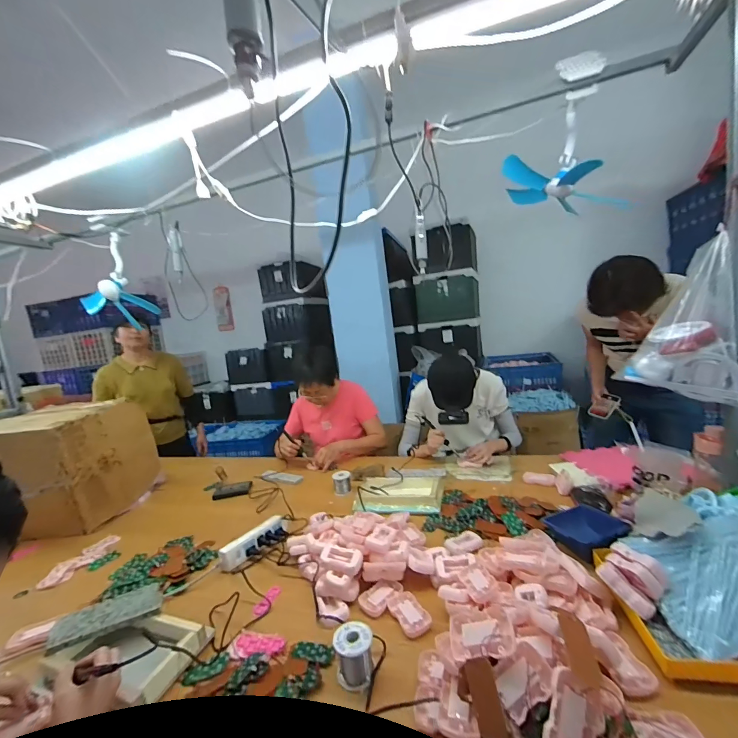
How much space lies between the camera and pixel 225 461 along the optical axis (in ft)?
4.796

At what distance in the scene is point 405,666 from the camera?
56.3 centimetres

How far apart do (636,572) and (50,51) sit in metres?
1.912

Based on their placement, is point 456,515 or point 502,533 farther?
point 456,515

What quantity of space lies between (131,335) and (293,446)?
1.110 metres

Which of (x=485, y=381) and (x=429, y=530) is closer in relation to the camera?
(x=429, y=530)

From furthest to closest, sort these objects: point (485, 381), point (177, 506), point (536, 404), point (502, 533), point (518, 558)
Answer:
point (536, 404)
point (485, 381)
point (177, 506)
point (502, 533)
point (518, 558)

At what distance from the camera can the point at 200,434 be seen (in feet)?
6.932

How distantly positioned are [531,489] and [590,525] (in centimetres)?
28.4

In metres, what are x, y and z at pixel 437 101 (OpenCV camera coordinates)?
(0.192, -0.748, 0.984)

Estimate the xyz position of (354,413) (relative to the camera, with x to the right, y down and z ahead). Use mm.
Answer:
(-65, 198, 1557)

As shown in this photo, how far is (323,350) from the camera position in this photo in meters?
1.312

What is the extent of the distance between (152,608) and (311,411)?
3.137ft

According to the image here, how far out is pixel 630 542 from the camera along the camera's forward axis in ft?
2.263

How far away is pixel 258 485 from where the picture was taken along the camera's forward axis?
4.271 ft

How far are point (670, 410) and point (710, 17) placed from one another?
4.198 ft

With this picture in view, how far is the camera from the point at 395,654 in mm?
588

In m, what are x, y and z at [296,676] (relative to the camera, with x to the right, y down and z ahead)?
(-0.116, 0.488, 0.558)

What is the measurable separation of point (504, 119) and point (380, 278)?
1.835 m

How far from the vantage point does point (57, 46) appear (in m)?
1.014

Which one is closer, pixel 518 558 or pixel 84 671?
pixel 84 671

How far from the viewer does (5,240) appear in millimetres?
1417

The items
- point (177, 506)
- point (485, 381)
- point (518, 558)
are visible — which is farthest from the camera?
point (485, 381)
